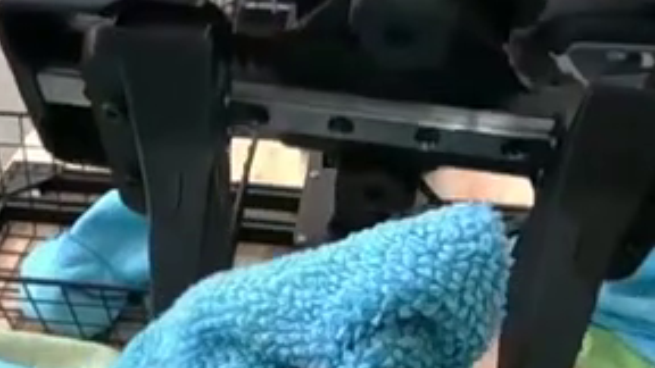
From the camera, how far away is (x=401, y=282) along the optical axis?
3.78 inches

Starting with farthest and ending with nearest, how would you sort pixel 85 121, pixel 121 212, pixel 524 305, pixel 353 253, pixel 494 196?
pixel 494 196 > pixel 121 212 > pixel 85 121 > pixel 524 305 > pixel 353 253

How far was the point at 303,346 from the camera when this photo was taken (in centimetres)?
9.5

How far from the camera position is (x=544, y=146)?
0.568 feet

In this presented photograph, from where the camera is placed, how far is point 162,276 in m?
0.146

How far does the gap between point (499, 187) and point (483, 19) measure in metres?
0.654

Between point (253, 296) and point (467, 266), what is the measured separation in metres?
0.029

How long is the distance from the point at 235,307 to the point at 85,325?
20.77 inches

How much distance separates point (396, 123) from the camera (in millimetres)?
176

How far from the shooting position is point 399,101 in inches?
7.03

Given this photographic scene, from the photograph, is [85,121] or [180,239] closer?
[180,239]

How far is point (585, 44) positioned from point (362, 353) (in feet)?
6.340

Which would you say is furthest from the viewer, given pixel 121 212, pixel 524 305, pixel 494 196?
pixel 494 196

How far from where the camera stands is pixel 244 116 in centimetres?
17.8

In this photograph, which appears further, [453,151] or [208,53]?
[453,151]

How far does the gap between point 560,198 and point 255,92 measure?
7.4 cm

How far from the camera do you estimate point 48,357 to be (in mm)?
526

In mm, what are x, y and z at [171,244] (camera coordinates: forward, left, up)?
(149, 32, -12)

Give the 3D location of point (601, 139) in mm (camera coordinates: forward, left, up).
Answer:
(152, -54, 8)

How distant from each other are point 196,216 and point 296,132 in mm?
39

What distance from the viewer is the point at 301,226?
72.6 cm

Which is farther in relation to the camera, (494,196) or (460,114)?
(494,196)

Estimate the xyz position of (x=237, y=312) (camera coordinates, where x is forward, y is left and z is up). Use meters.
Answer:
(0.101, 0.013, -0.018)
